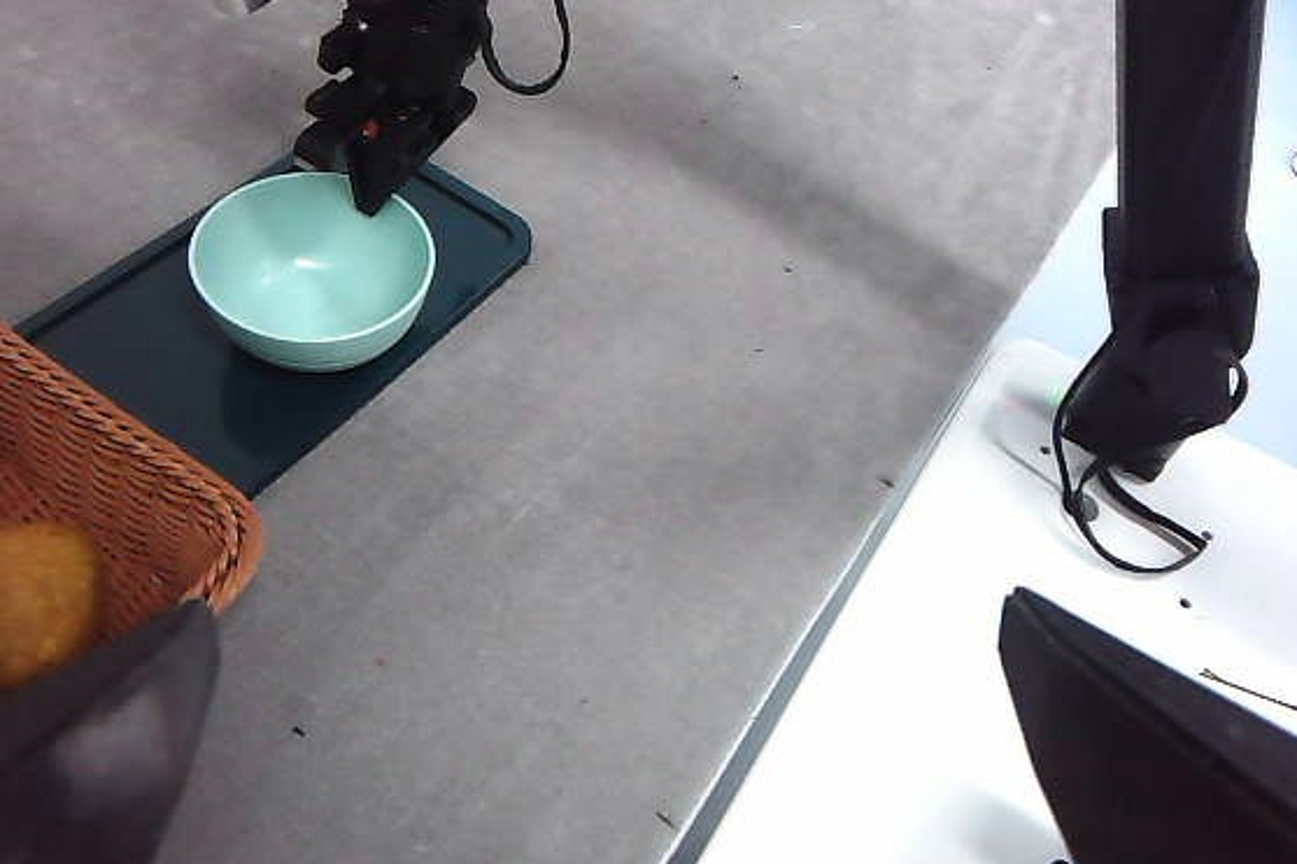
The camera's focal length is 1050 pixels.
the golden oval fruit near (22, 604) to the wicker basket near (133, 485) dist (cm): 6.7
the bowl near (310, 266)/the golden oval fruit near (22, 604) farther from lens: bowl
range to the wicker basket near (133, 485) (cm): 46.2
